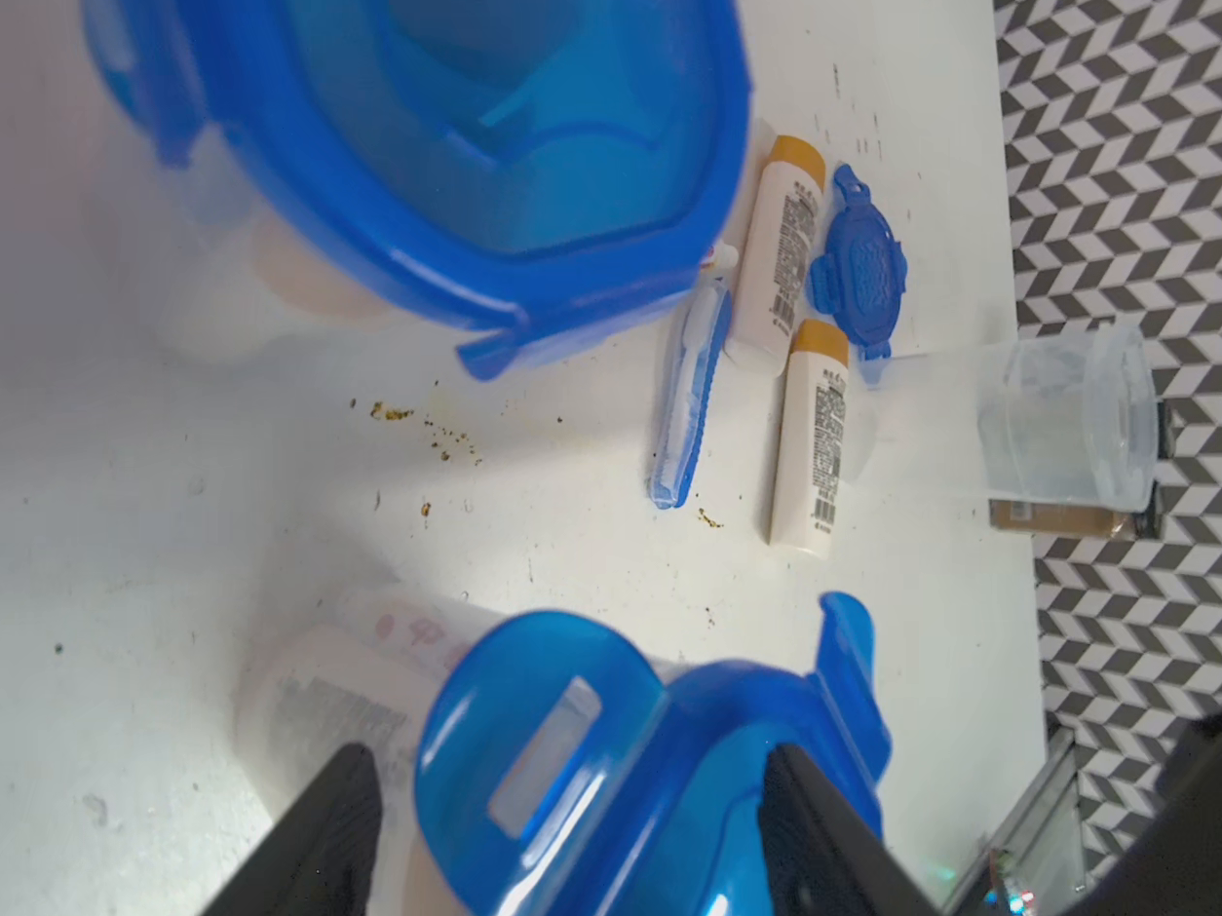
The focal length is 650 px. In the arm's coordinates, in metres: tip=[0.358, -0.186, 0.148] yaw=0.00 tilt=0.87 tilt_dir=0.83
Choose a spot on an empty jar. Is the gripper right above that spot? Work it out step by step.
Empty jar: pixel (1064, 420)
Where the gripper would land: (271, 620)
Gap right in the image ≈ 0.312 m
Gap up in the image ≈ 0.065 m
Image right, in the arm's axes = (cos(yaw), sin(yaw)) = (cos(0.00), sin(0.00)) = (1.000, 0.000)
Image up, in the arm's axes = (-sin(yaw), cos(yaw)) = (0.000, 1.000)
Move = gap right × image right + gap up × image up = 0.312 × (1.000, 0.000) + 0.065 × (0.000, 1.000) = (0.312, 0.065) m
Goal = tip + move = (0.358, -0.186) + (0.312, 0.065) = (0.670, -0.121) m
Distance to move = √(0.312² + 0.065²) = 0.319 m
Lined up (within 0.02 m)? 0.319 ≥ 0.02, so no
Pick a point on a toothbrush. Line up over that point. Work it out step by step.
Toothbrush: pixel (690, 395)
Where the gripper would land: (271, 620)
Gap right in the image ≈ 0.180 m
Gap up in the image ≈ 0.075 m
Image right, in the arm's axes = (cos(yaw), sin(yaw)) = (cos(0.00), sin(0.00)) = (1.000, 0.000)
Image up, in the arm's axes = (-sin(yaw), cos(yaw)) = (0.000, 1.000)
Move = gap right × image right + gap up × image up = 0.180 × (1.000, 0.000) + 0.075 × (0.000, 1.000) = (0.180, 0.075) m
Goal = tip + move = (0.358, -0.186) + (0.180, 0.075) = (0.538, -0.111) m
Distance to move = √(0.180² + 0.075²) = 0.195 m
Already lined up (within 0.02 m)? 0.195 ≥ 0.02, so no
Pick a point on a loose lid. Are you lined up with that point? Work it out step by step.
Loose lid: pixel (857, 259)
Where the gripper would land: (271, 620)
Gap right in the image ≈ 0.332 m
Gap up in the image ≈ 0.166 m
Image right, in the arm's axes = (cos(yaw), sin(yaw)) = (cos(0.00), sin(0.00)) = (1.000, 0.000)
Image up, in the arm's axes = (-sin(yaw), cos(yaw)) = (0.000, 1.000)
Move = gap right × image right + gap up × image up = 0.332 × (1.000, 0.000) + 0.166 × (0.000, 1.000) = (0.332, 0.166) m
Goal = tip + move = (0.358, -0.186) + (0.332, 0.166) = (0.690, -0.020) m
Distance to move = √(0.332² + 0.166²) = 0.371 m
Lined up (within 0.02 m)? 0.371 ≥ 0.02, so no
